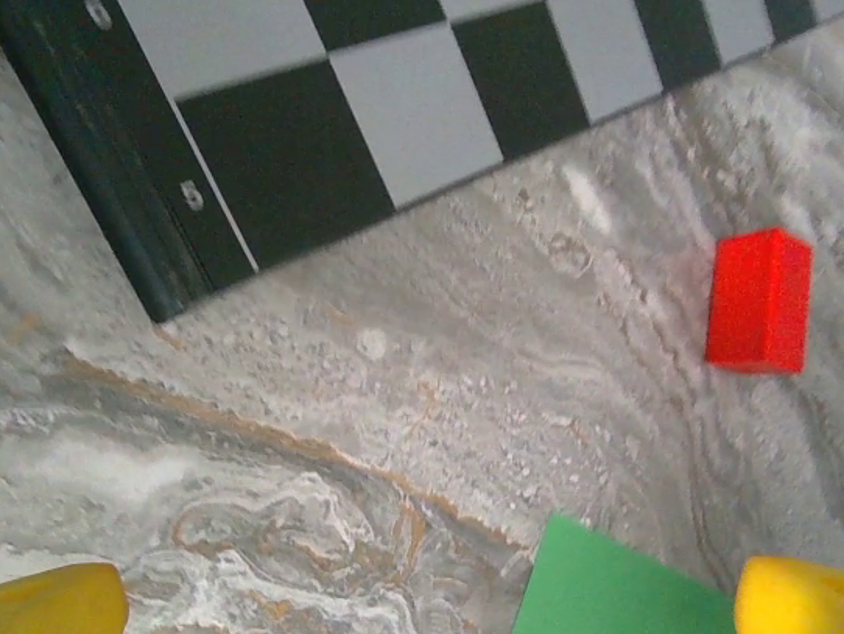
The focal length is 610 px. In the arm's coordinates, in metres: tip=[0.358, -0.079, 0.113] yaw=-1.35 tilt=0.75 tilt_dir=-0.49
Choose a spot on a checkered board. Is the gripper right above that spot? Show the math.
Checkered board: pixel (427, 100)
Going straight down, the gripper lands at: (253, 515)
Offset right in the picture ≈ 0.030 m
Offset up in the picture ≈ 0.111 m
Picture right, in the arm's axes = (cos(yaw), sin(yaw)) = (cos(-1.35), sin(-1.35)) = (0.219, -0.976)
Picture up, in the arm's axes = (-sin(yaw), cos(yaw)) = (0.976, 0.219)
Move = offset right × picture right + offset up × picture up = 0.030 × (0.219, -0.976) + 0.111 × (0.976, 0.219) = (0.115, -0.005) m
New position = tip + move = (0.358, -0.079) + (0.115, -0.005) = (0.473, -0.084) m
Length of the move = √(0.115² + (-0.005)²) = 0.115 m
Lined up (within 0.02 m)? 0.115 ≥ 0.02, so no
